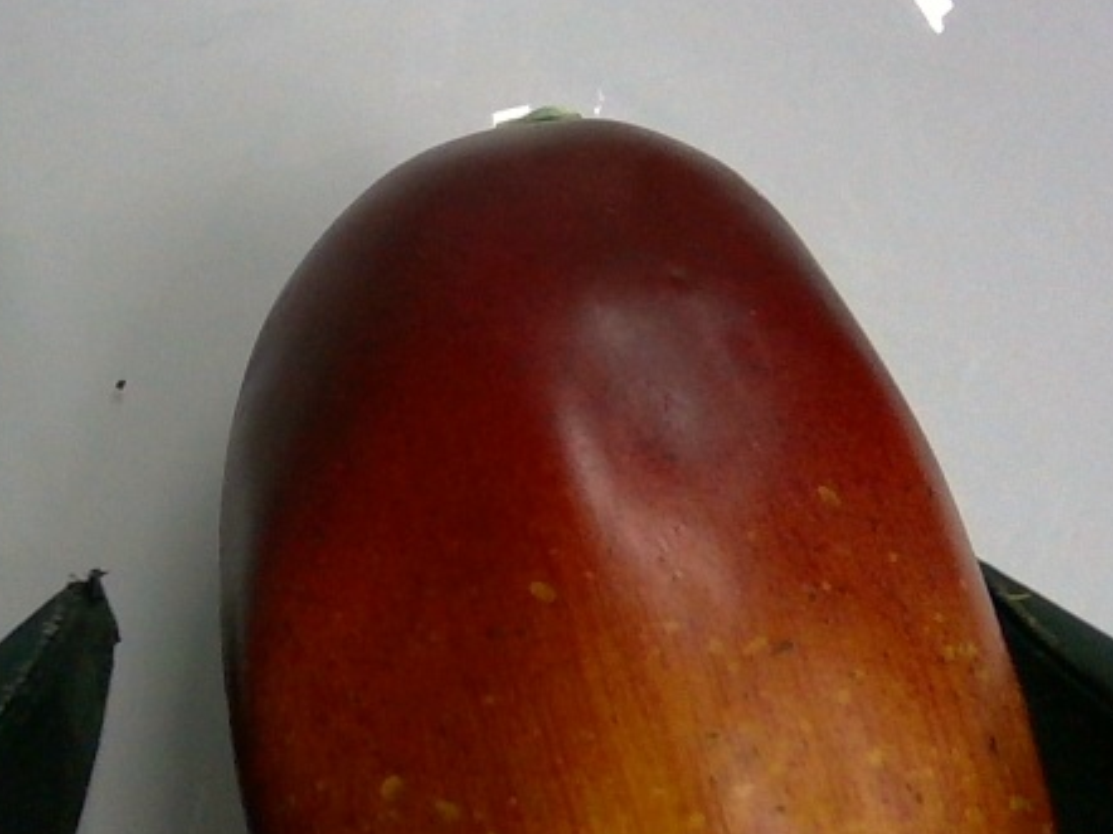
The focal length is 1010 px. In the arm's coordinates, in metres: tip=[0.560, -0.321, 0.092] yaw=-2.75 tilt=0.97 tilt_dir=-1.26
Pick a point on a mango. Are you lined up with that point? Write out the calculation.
Mango: pixel (608, 570)
Spot straight below the gripper: (519, 585)
Gap right in the image ≈ 0.000 m
Gap up in the image ≈ -0.006 m
Image right, in the arm's axes = (cos(yaw), sin(yaw)) = (cos(-2.75), sin(-2.75)) = (-0.924, -0.382)
Image up, in the arm's axes = (-sin(yaw), cos(yaw)) = (0.382, -0.924)
Move = gap right × image right + gap up × image up = 0.000 × (-0.924, -0.382) + (-0.006) × (0.382, -0.924) = (-0.002, 0.006) m
Goal = tip + move = (0.560, -0.321) + (-0.002, 0.006) = (0.558, -0.315) m
Distance to move = √((-0.002)² + 0.006²) = 0.006 m
Lined up (within 0.02 m)? 0.006 < 0.02, so yes
